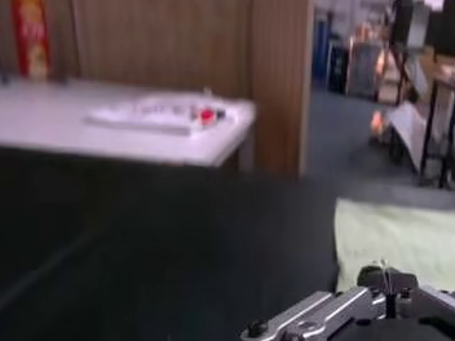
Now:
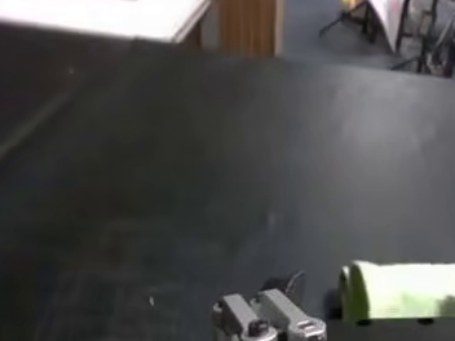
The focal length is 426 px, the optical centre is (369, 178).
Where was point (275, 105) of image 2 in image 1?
[285, 212]
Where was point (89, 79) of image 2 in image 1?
[145, 194]
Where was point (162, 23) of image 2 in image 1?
[205, 152]
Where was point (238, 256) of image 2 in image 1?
[238, 320]
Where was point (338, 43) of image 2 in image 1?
[367, 165]
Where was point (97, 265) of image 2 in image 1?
[135, 322]
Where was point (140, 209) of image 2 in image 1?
[170, 285]
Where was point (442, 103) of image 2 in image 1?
[426, 210]
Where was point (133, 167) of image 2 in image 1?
[169, 256]
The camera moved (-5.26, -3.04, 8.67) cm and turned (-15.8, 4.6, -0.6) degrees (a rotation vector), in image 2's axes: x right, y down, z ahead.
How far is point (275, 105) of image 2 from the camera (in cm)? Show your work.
Match in image 1: (285, 212)
Lens distortion: small
Without the rotation = (285, 212) rotated by (15.8, -4.6, 0.6) degrees = (247, 92)
Disparity in x = 247 - 275 = -28 px
Pixels from centre = 247 - 369 = -122 px
Depth = (focal length * move right - pixels from centre * move ahead) / disparity = (426 * (-5.26) - (-122) * 8.67) / (-28) = (-2240.76 - (-1057.74)) / (-28) = -1183.02 / (-28) = 42.3 cm
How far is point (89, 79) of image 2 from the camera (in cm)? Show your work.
Match in image 1: (145, 194)
Lens distortion: small
Without the rotation = (145, 194) rotated by (15.8, -4.6, 0.6) degrees = (92, 70)
Disparity in y = 70 - 79 = -9 px, too small to triangulate
Estimated depth: about 39.4 cm
